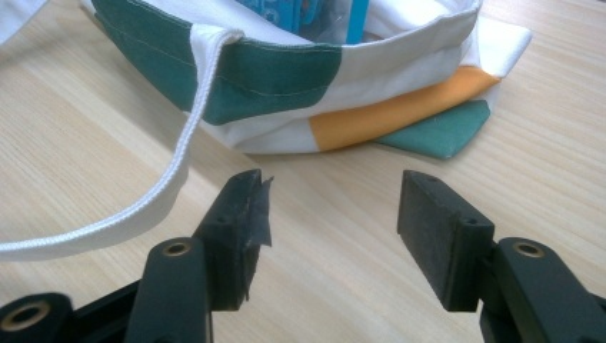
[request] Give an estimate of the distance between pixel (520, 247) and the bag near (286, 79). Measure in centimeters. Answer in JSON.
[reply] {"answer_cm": 10.5}
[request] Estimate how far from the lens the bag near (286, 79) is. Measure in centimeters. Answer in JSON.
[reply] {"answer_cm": 13.6}
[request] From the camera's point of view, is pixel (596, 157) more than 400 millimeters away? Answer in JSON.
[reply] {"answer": false}
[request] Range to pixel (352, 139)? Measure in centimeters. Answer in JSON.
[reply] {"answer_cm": 19.1}
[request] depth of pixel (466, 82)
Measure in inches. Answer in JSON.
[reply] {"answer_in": 7.6}
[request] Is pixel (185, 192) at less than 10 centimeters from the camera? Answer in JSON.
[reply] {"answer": false}
